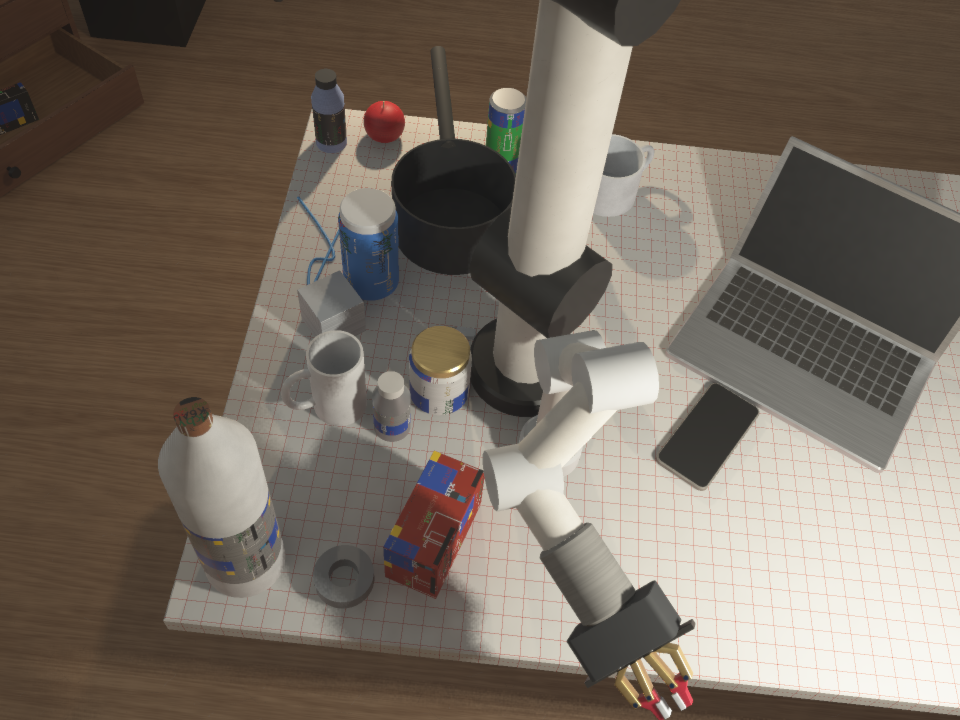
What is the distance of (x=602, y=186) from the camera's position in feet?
4.36

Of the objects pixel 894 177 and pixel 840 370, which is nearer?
pixel 840 370

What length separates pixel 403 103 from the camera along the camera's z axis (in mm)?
2475

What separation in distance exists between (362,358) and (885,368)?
0.68 metres

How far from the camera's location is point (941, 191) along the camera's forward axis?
1447mm

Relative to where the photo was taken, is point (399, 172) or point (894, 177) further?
point (894, 177)

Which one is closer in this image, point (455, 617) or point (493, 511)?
point (455, 617)

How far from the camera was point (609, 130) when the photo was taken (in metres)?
0.85

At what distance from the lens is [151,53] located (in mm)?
2529

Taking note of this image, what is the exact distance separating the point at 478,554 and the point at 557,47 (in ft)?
1.84

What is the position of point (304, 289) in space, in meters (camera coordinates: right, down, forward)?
(-0.221, -0.089, 1.185)

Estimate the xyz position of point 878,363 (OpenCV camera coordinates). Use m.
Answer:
(0.522, 0.005, 1.234)

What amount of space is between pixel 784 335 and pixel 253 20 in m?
1.96

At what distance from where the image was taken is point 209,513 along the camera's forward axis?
2.776 feet

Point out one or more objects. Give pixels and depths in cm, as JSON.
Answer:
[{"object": "bottle", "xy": [328, 112], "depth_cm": 135.1}, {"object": "can", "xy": [506, 123], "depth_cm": 130.9}]

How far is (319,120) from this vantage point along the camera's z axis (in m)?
1.37

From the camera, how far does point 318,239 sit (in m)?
1.31

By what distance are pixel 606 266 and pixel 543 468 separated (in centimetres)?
26.7
